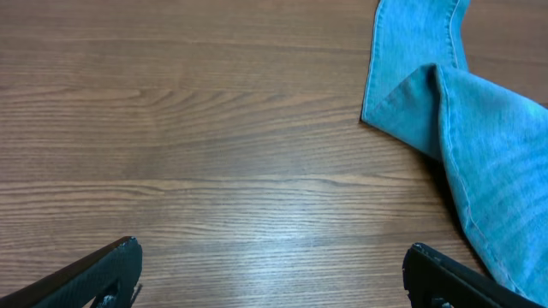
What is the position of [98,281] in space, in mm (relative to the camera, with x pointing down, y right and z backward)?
(33, -46, -72)

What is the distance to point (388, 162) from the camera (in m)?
0.354

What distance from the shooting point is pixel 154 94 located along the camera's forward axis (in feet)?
1.146

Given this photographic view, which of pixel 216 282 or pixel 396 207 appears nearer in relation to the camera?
pixel 216 282

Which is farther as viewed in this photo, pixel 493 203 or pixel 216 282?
pixel 493 203

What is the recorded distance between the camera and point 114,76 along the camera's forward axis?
35.2cm

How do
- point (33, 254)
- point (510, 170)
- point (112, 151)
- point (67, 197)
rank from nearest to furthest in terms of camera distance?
point (33, 254) < point (67, 197) < point (112, 151) < point (510, 170)

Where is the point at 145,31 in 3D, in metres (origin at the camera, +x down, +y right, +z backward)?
(-0.177, -0.185, -0.394)

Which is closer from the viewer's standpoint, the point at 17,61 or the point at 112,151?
the point at 112,151

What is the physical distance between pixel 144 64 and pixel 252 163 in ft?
0.660

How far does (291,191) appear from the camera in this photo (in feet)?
1.040

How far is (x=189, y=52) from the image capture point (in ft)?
1.274

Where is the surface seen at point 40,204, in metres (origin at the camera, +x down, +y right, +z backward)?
(0.049, -0.232, -0.273)

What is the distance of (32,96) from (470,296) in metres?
0.433

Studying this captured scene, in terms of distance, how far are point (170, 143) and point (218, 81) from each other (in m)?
0.109

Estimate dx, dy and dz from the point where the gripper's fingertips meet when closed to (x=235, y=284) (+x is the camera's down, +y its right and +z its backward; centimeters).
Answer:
(9.1, -3.6, -17.1)

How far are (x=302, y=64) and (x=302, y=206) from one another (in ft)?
0.705

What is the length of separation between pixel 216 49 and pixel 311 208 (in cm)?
26.1

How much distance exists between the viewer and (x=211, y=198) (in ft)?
0.983

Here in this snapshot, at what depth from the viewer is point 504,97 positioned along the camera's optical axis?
324 mm

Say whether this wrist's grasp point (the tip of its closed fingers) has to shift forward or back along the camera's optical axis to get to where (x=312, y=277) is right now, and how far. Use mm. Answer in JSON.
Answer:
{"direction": "forward", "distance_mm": 183}

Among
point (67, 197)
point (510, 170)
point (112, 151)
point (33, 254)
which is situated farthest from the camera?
point (510, 170)

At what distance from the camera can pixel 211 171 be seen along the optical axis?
314 mm

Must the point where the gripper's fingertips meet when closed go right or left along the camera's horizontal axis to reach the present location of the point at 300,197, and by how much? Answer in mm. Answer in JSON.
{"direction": "right", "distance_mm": 31}

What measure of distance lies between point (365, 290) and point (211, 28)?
40.1 centimetres

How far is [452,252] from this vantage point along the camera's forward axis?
31.2cm

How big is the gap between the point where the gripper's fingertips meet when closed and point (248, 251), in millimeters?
198
